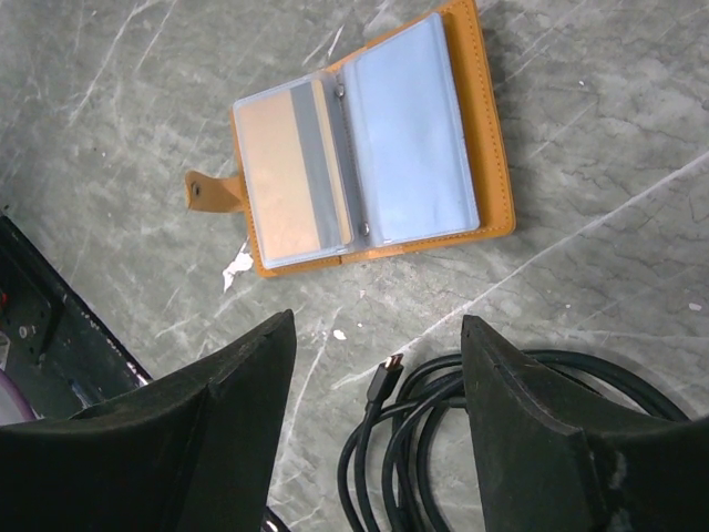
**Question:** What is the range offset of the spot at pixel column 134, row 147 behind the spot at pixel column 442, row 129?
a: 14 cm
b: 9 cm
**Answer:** a: 14 cm

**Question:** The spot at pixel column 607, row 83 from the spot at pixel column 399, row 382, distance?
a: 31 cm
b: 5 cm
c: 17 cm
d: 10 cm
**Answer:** c: 17 cm

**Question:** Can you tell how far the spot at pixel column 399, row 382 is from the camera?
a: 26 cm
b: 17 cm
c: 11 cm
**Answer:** a: 26 cm

